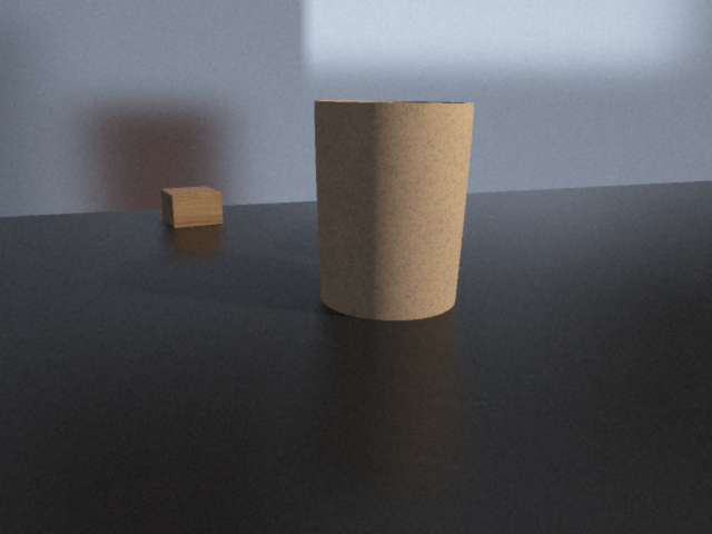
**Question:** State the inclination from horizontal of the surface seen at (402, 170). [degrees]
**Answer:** About 88 deg.

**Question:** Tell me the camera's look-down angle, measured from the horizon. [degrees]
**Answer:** About 16 deg.

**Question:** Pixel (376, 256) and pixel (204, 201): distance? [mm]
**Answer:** About 248 mm.

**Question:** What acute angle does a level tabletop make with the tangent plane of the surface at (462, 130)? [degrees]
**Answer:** About 89 deg.

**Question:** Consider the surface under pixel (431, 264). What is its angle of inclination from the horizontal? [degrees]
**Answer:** About 88 deg.

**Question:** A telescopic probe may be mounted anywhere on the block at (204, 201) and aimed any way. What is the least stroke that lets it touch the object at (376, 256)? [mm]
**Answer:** About 184 mm.

